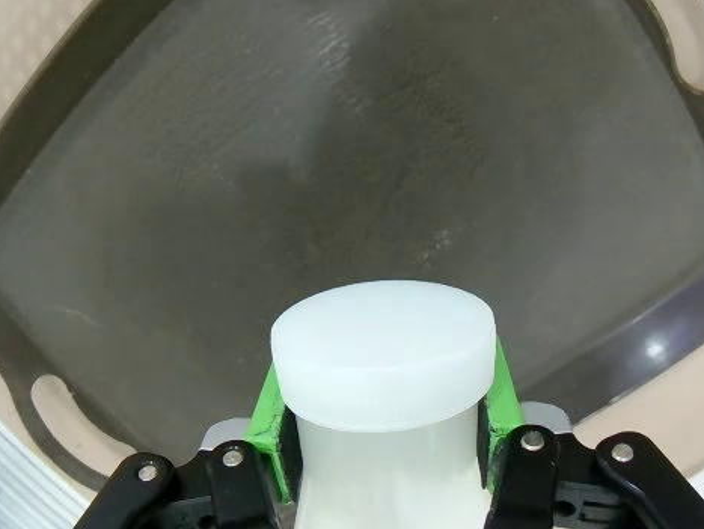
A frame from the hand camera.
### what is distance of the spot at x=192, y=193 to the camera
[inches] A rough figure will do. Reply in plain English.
Close to 10 inches.

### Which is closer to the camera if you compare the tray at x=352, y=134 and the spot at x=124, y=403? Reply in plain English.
Going with the tray at x=352, y=134.

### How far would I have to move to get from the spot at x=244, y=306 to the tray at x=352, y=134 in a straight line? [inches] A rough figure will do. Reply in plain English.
I'd say 4 inches.

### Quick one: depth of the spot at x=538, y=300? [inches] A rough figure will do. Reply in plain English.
Its depth is about 10 inches.

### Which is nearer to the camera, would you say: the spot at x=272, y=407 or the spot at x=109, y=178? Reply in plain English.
The spot at x=272, y=407, by the look of it.

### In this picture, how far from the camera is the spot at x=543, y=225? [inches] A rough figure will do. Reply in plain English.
The spot at x=543, y=225 sits about 9 inches away.

